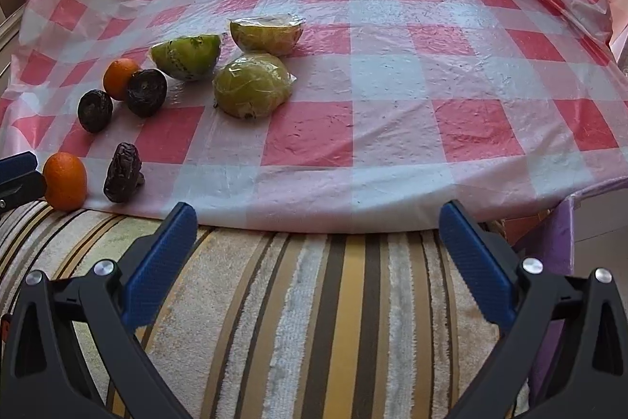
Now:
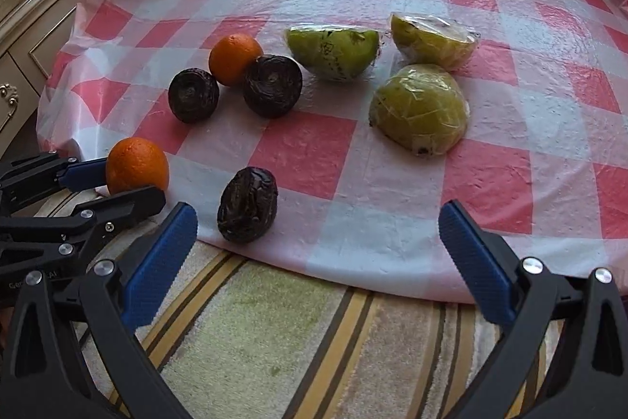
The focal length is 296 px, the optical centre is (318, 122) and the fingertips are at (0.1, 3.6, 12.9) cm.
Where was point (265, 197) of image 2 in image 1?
[127, 160]
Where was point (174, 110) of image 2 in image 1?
[83, 126]
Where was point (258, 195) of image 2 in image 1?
[121, 160]
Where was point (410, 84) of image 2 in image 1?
[232, 67]
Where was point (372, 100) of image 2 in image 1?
[213, 87]
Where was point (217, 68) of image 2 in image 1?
[108, 87]
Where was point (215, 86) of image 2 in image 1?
[108, 100]
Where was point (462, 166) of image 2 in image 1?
[284, 122]
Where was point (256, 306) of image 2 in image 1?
[123, 241]
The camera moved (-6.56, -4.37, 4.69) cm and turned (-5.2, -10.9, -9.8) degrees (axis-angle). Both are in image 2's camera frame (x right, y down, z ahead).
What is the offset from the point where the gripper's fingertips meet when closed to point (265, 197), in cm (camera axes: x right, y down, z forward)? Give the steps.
Same point in image 1: (127, 160)
Lens distortion: large, but it has little effect on this depth
Without the rotation = (127, 160) rotated by (5.2, 10.9, 9.8) degrees = (198, 105)
Disparity in y = 105 − 197 = -92 px
Pixels from centre = 105 − 122 = -17 px
Depth = (focal length × move down − pixels from centre × move ahead) ÷ disparity = (296 × (-4.37) − (-17) × 4.69) ÷ (-92) = (-1293.52 − (-79.73)) ÷ (-92) = -1213.79 ÷ (-92) = 13.2 cm
Right of the camera ≈ -2.4 cm
Down from the camera ≈ 3.5 cm
Offset = (right, down, depth) − fingertips = (-2.4, 3.5, 13.2) − (0.1, 3.6, 12.9) = (-2.5, -0.1, 0.3) cm
If I closed now, would that point be between the fingertips? maybe
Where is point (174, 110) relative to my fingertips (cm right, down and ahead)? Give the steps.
Same point in image 1: (83, 126)
Lens distortion: too large to triangulate
Depth by eye ≈ 19.5 cm
Right of the camera ≈ -10.4 cm
Down from the camera ≈ -0.8 cm
Offset = (right, down, depth) − fingertips = (-10.4, -0.8, 19.5) − (0.1, 3.6, 12.9) = (-10.5, -4.4, 6.6) cm
If I closed now, would that point be between the fingertips? no
